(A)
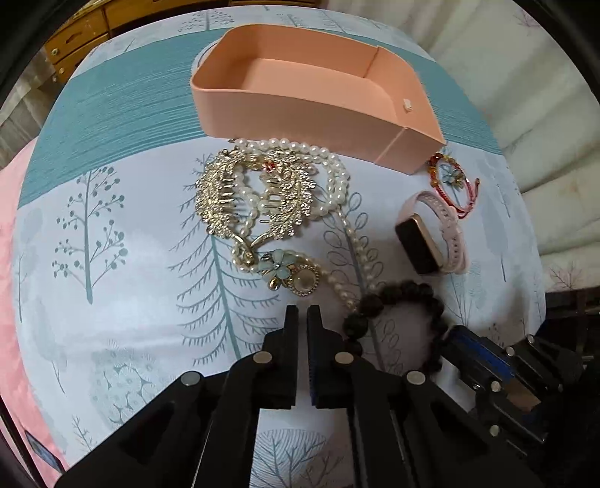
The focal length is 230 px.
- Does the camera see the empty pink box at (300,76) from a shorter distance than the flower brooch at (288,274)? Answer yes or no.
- No
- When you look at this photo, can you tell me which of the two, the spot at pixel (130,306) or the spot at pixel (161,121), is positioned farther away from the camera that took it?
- The spot at pixel (161,121)
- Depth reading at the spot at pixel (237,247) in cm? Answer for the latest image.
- Approx. 13.3 cm
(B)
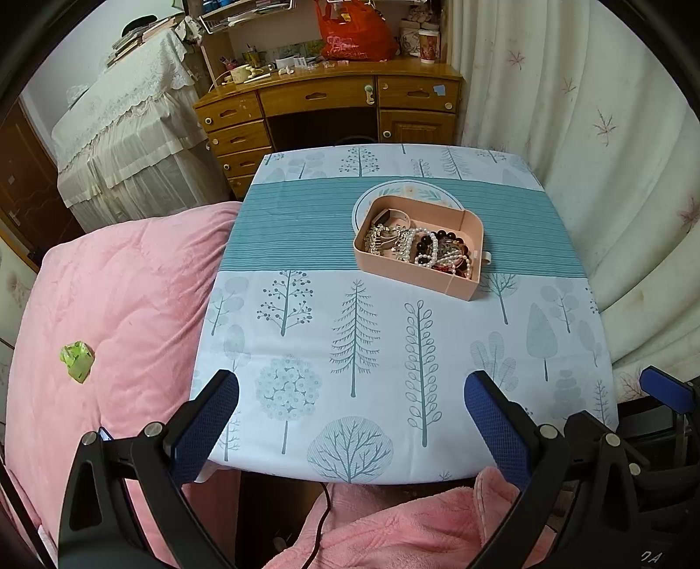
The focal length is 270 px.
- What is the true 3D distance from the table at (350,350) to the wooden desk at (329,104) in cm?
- Approx. 103.7 cm
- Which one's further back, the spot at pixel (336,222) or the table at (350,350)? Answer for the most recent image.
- The spot at pixel (336,222)
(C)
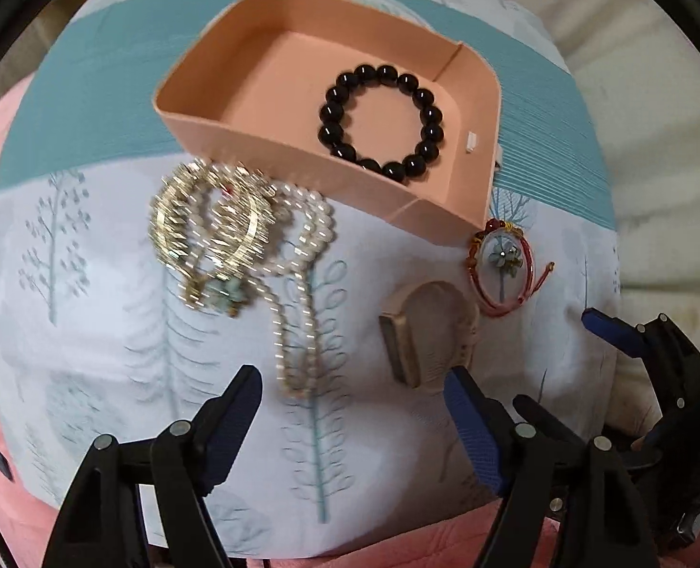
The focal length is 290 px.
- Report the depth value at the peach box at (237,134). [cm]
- Approx. 11.0 cm
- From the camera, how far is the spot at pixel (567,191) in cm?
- Approx. 21.1 cm
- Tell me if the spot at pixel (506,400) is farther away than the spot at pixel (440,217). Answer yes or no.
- Yes
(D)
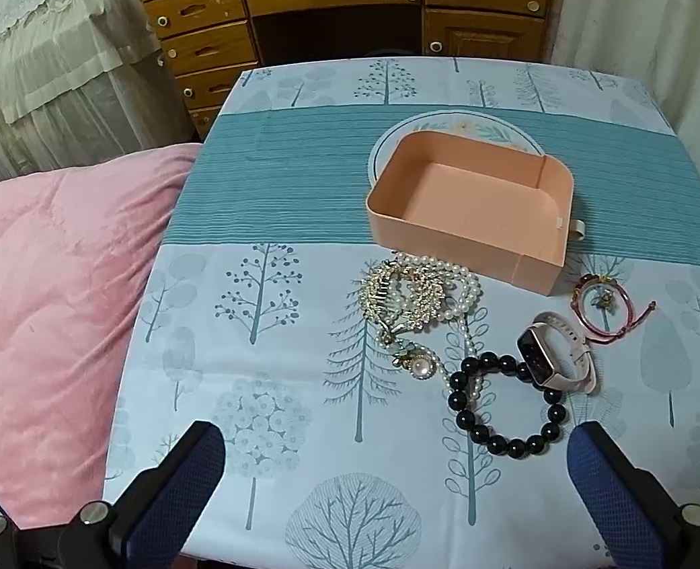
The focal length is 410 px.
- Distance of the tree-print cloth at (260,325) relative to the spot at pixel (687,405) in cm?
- Approx. 39.3 cm
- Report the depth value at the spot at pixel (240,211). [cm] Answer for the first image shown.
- Approx. 13.7 cm
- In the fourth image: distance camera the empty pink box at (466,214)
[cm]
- Approx. 39.2 cm
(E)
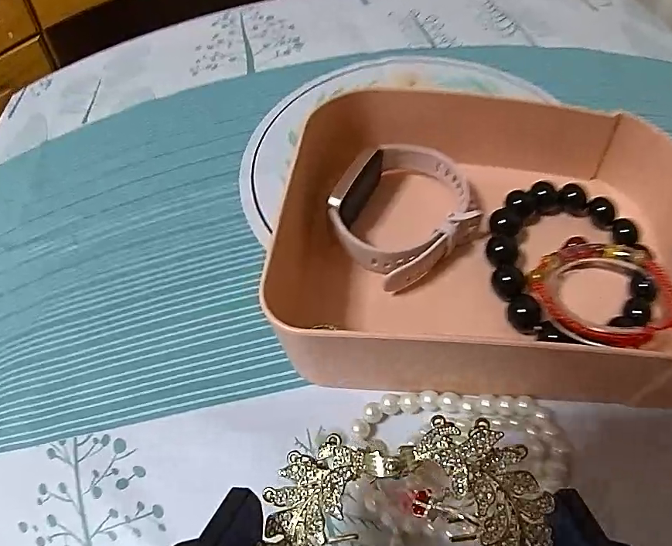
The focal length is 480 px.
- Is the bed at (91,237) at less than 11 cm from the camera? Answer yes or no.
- No
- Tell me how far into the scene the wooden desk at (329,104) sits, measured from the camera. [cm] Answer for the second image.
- Approx. 90.8 cm
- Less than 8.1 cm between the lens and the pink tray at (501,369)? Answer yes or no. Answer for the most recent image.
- No
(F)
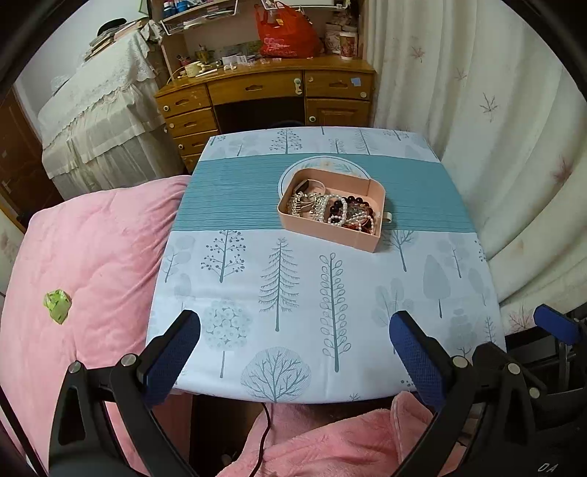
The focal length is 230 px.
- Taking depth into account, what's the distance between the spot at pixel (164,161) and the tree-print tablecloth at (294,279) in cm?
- Approx. 135.5 cm
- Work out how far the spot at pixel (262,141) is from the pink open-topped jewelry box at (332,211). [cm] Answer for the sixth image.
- Approx. 31.2 cm
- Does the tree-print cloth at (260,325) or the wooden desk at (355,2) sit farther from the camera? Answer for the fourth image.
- The wooden desk
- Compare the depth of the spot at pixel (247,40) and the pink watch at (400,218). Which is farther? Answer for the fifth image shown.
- The spot at pixel (247,40)
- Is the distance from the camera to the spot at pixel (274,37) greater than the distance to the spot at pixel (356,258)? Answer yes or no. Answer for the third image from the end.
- Yes
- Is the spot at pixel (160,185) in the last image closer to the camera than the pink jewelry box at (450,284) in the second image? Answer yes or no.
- No
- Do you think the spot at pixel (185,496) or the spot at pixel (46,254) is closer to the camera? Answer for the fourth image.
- The spot at pixel (185,496)
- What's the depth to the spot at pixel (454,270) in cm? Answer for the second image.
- Approx. 35.4 cm
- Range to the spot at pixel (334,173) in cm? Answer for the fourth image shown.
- Approx. 44.9 cm
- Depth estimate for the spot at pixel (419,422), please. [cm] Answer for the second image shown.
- Approx. 28.8 cm
